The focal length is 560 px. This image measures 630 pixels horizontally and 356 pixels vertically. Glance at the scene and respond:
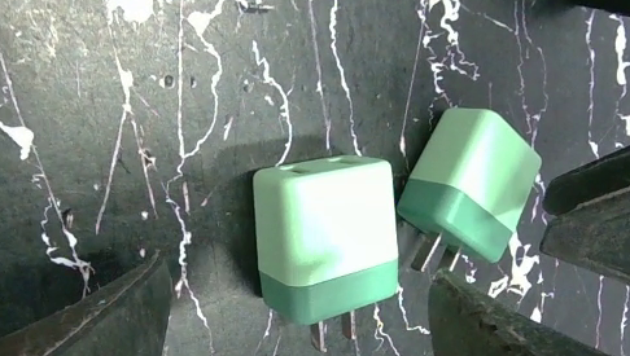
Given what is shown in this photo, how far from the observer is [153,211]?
162 mm

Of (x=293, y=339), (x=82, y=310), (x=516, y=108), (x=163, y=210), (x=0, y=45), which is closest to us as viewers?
(x=82, y=310)

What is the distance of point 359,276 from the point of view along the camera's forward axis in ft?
0.564

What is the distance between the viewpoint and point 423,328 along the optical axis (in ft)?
0.761

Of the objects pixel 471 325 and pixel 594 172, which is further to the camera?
pixel 594 172

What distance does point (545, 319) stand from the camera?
27.9 cm

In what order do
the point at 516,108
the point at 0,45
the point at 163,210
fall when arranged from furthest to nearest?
the point at 516,108
the point at 163,210
the point at 0,45

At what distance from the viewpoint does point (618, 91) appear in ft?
0.925

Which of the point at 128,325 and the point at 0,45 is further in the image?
the point at 0,45

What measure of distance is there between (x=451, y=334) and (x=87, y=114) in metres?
0.107

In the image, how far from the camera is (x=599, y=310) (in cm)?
30.7

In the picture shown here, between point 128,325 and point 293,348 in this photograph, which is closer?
point 128,325

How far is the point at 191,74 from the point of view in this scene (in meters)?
0.162

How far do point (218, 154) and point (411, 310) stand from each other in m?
0.107

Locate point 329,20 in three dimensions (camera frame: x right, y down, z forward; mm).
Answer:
(5, -51, 184)

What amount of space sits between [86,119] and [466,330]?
0.356ft

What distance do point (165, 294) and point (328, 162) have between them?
6.7 centimetres

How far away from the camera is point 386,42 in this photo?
7.83 inches

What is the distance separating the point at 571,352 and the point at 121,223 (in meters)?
0.119

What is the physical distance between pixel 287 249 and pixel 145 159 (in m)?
0.048

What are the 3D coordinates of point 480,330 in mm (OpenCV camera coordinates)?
(30, 28, 101)

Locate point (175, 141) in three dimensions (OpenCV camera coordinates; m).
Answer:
(-0.040, -0.010, 0.162)

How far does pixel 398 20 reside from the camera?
20.0 centimetres
